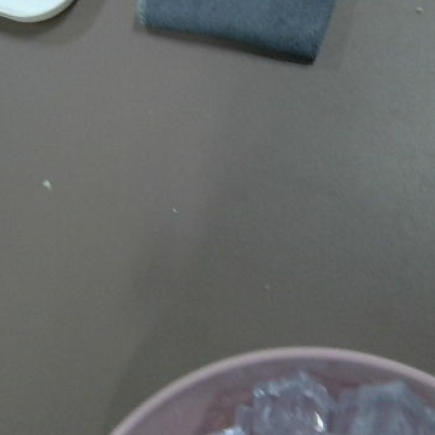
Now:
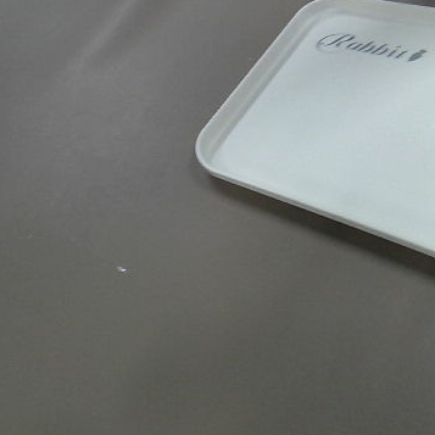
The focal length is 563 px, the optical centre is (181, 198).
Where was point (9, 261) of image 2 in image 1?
out of view
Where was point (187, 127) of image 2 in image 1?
out of view
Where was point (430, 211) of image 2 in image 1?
out of view
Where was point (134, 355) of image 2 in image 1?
out of view
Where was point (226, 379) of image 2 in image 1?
out of view
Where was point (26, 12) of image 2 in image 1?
out of view
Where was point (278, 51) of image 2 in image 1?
out of view
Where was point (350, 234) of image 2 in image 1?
out of view
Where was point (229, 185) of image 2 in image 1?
out of view
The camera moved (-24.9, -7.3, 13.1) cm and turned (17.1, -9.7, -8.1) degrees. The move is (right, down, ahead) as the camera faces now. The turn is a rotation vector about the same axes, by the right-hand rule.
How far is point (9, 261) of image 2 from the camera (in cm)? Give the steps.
In image 1: out of view, so can't triangulate
Estimated depth ≈ 42.5 cm
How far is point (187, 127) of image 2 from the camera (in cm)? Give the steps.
In image 1: out of view, so can't triangulate
Estimated depth ≈ 46.7 cm
